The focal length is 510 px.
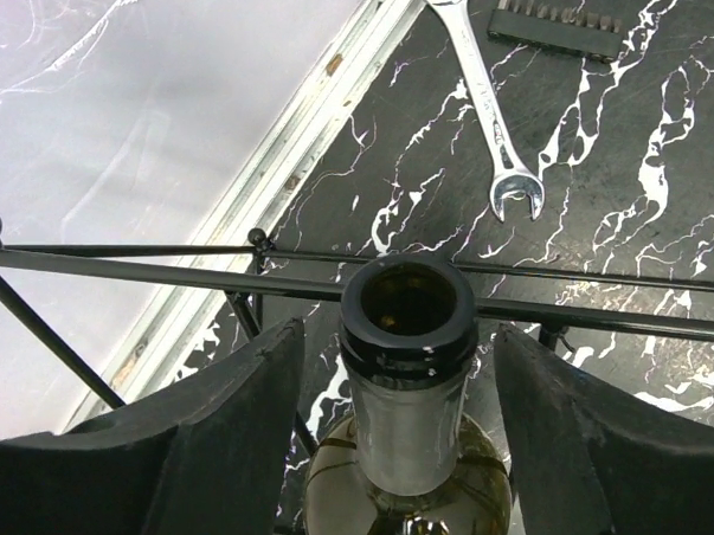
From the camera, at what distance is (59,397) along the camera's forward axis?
419mm

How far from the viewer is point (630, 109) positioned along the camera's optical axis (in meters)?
0.285

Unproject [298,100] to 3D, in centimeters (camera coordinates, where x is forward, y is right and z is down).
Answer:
(34.7, -3.8, -11.2)

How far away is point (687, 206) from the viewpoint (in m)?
0.278

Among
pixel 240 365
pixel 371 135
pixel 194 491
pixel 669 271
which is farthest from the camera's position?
pixel 371 135

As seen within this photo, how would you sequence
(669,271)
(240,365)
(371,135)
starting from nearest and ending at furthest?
(240,365) < (669,271) < (371,135)

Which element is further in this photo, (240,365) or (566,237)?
(566,237)

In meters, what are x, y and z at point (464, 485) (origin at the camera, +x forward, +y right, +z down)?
(0.155, 0.033, 0.068)

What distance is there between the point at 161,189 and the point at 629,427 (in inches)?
12.44

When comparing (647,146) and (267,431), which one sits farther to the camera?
(647,146)

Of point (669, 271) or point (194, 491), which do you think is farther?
point (669, 271)

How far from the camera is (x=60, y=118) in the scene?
240 mm

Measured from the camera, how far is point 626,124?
0.938 ft

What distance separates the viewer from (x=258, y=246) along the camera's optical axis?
35.1cm

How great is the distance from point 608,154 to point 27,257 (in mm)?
284

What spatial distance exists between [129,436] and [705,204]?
314 millimetres

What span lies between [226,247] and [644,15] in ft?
0.965

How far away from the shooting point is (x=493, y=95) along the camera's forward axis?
0.997 ft

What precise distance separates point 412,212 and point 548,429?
236mm

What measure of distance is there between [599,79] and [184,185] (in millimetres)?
267

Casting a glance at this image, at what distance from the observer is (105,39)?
0.230 m

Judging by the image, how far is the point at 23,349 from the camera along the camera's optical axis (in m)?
0.338

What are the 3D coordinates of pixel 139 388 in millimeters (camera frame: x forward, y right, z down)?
(416, -169, 95)
